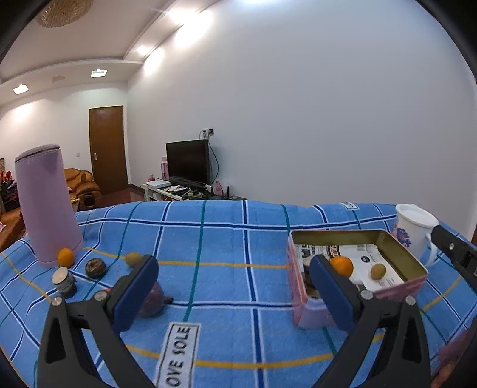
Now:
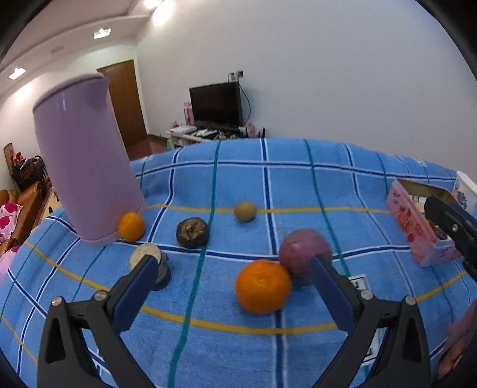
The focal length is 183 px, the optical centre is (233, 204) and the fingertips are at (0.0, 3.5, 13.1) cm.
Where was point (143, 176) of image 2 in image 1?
[87, 224]
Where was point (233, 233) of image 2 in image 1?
[121, 273]
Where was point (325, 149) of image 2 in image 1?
[220, 209]
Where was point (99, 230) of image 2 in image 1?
[47, 256]
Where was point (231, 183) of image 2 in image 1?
[135, 238]
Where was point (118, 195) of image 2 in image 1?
[61, 234]
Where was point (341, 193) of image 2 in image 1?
[227, 250]
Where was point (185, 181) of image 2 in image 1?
[107, 233]
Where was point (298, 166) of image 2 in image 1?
[189, 225]
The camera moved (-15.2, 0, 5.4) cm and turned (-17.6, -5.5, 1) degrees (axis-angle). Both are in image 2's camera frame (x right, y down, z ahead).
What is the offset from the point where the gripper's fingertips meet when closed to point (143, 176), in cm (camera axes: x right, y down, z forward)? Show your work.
In image 1: (87, 224)
Lens distortion: too large to triangulate
Depth by eye: about 31.7 cm
Right of the camera: about -17.1 cm
Down from the camera: about -5.4 cm
Offset = (right, down, depth) - fingertips = (-17.1, -5.4, 31.7) - (0.0, 3.5, 13.1) = (-17.1, -8.9, 18.6) cm
If I closed now, would that point be between the fingertips? no
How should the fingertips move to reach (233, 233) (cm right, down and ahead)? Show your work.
In image 1: (121, 273)
Lens distortion: too large to triangulate
Depth by eye: about 21.9 cm
Right of the camera = (x - centre x) * depth / focal length = (233 - 233) * 21.9 / 183 = 0.0 cm
Down from the camera = (y - centre y) * depth / focal length = (233 - 204) * 21.9 / 183 = 3.5 cm
Offset = (right, down, depth) - fingertips = (0.0, 3.5, 21.9) - (0.0, 3.5, 13.1) = (0.0, 0.0, 8.8) cm
If I closed now, would that point be between the fingertips? no
